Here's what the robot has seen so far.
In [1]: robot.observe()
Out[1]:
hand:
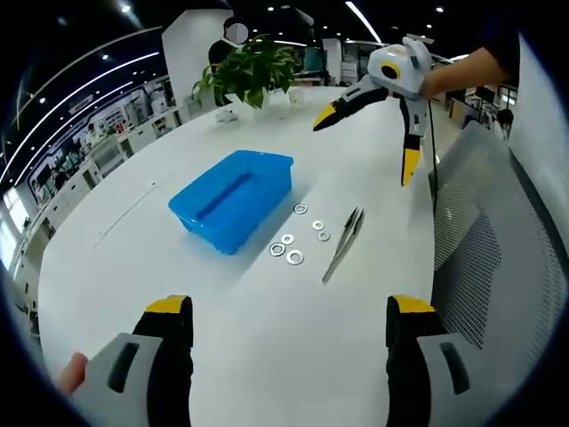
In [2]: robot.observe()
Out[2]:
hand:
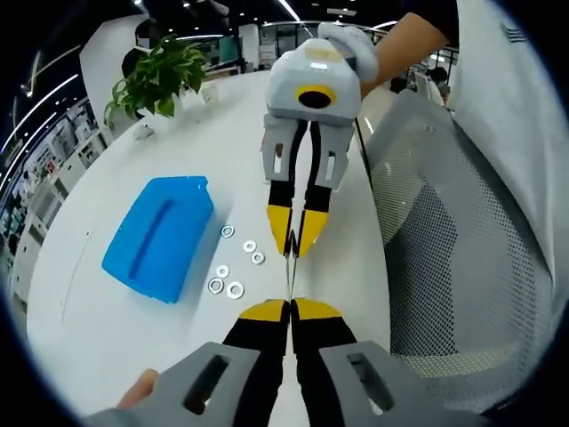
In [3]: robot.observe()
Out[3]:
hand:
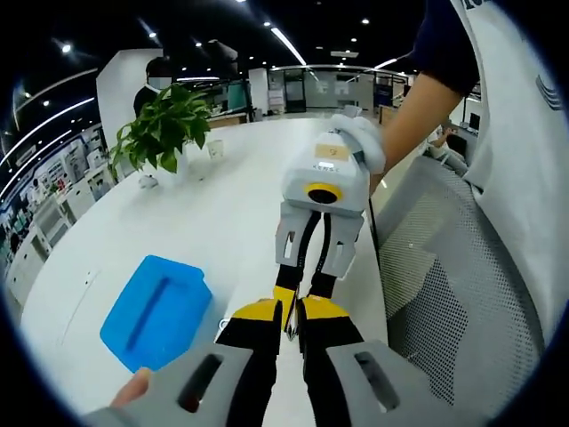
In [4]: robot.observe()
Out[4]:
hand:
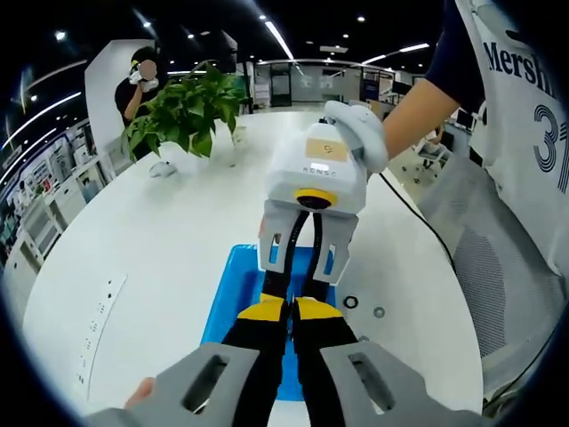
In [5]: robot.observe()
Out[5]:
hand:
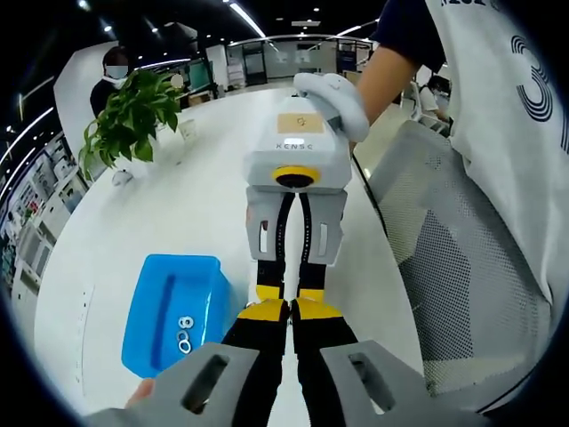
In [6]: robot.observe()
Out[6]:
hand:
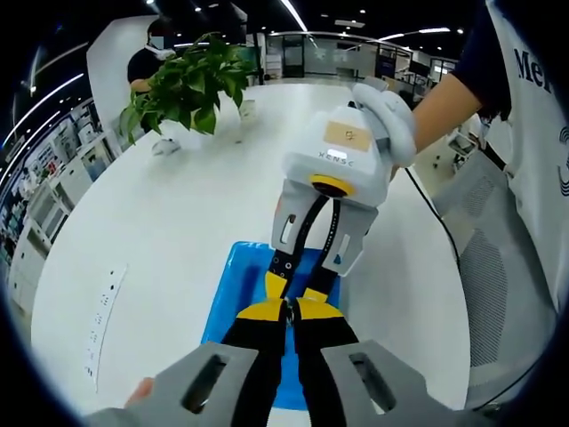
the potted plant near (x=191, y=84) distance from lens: 290 millimeters
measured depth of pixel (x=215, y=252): 261 millimeters
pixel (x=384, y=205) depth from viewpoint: 316 millimeters
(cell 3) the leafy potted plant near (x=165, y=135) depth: 407 millimeters
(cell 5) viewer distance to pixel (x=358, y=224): 287 millimeters
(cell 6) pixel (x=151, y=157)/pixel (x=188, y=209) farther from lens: pixel (x=151, y=157)
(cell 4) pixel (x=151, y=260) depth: 265 millimeters
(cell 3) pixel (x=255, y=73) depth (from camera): 5155 millimeters
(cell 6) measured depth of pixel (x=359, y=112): 102 millimeters
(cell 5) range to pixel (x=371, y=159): 1941 millimeters
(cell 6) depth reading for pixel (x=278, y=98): 883 millimeters
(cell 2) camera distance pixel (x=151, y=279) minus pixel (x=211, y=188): -107 millimeters
